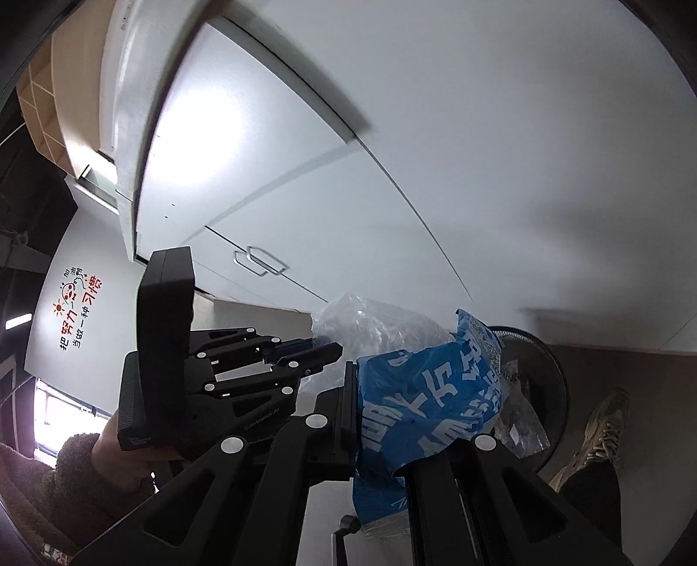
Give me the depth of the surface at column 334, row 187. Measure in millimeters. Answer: 249 mm
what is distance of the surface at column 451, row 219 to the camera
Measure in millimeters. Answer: 237 mm
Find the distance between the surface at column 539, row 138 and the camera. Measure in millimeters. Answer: 116 mm
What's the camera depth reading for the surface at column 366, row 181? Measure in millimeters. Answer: 227 mm
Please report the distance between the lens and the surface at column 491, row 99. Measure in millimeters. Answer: 108 mm
